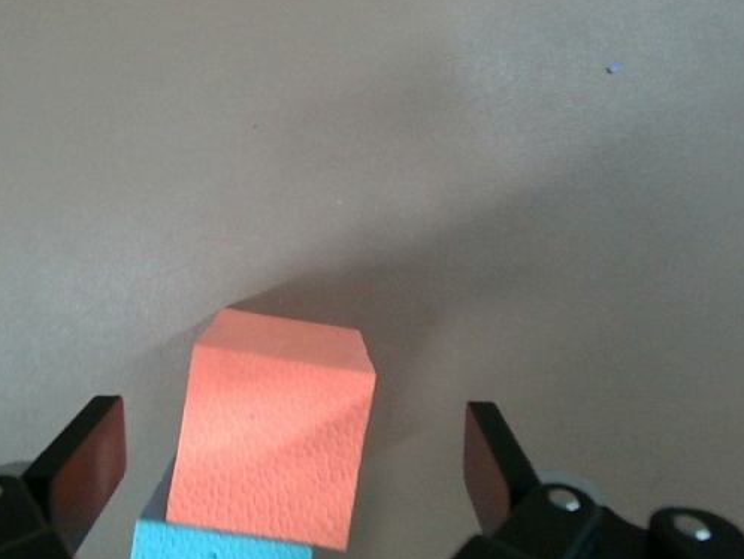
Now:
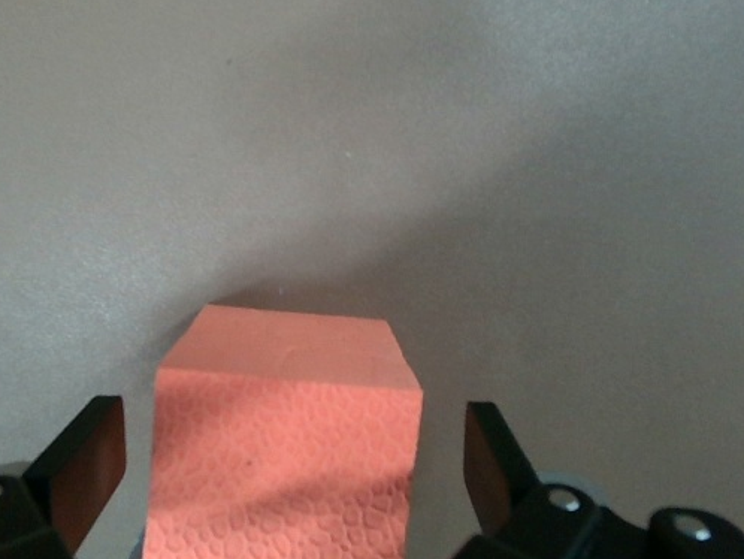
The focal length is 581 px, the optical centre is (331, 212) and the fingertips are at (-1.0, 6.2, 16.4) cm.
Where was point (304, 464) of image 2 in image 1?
[288, 420]
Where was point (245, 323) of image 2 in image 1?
[253, 322]
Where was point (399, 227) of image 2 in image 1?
[374, 260]
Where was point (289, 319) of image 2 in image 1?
[285, 322]
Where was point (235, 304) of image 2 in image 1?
[245, 309]
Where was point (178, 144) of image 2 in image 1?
[210, 184]
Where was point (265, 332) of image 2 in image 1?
[268, 329]
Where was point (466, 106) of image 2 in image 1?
[431, 172]
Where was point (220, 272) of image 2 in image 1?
[235, 284]
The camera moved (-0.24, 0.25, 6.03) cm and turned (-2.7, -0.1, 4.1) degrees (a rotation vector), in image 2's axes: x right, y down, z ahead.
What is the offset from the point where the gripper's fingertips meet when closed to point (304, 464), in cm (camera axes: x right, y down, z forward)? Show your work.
In image 1: (288, 420)
Lens distortion: small
With the camera's turn undone = (288, 420) rotated by (2.7, 0.1, -4.1) degrees = (303, 392)
Shift in y = 392 - 464 = -72 px
Pixels from centre = 392 - 212 = 180 px
Depth = (focal length * move down - pixels from centre * move ahead) / shift = (581 * 0.25 - 180 * 6.03) / (-72) = (145.25 - 1085.4) / (-72) = -940.15 / (-72) = 13.1 cm
Right of the camera = (x - centre x) * depth / focal length = (304 - 331) * 13.1 / 581 = -0.6 cm
Down from the camera = (y - centre y) * depth / focal length = (464 - 212) * 13.1 / 581 = 5.7 cm
From the fingertips = (right, down, depth) - fingertips = (-0.6, 5.7, 13.1) - (-1.0, 6.2, 16.4) = (0.4, -0.5, -3.3) cm
Would closing now pinch that exact spot? maybe
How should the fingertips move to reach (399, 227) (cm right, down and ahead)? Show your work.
In image 1: (374, 260)
Lens distortion: small
With the camera's turn undone = (374, 260) rotated by (2.7, 0.1, -4.1) degrees = (377, 229)
Shift in x = 377 - 399 = -22 px
Pixels from centre = 377 - 331 = 46 px
Depth = (focal length * move right - pixels from centre * move ahead) / shift = (581 * (-0.24) - 46 * 6.03) / (-22) = (-139.44 - 277.38) / (-22) = -416.82 / (-22) = 18.9 cm
Right of the camera = (x - centre x) * depth / focal length = (399 - 331) * 18.9 / 581 = 2.2 cm
Down from the camera = (y - centre y) * depth / focal length = (227 - 212) * 18.9 / 581 = 0.5 cm
From the fingertips = (right, down, depth) - fingertips = (2.2, 0.5, 18.9) - (-1.0, 6.2, 16.4) = (3.2, -5.7, 2.5) cm
Would closing now pinch that exact spot? no
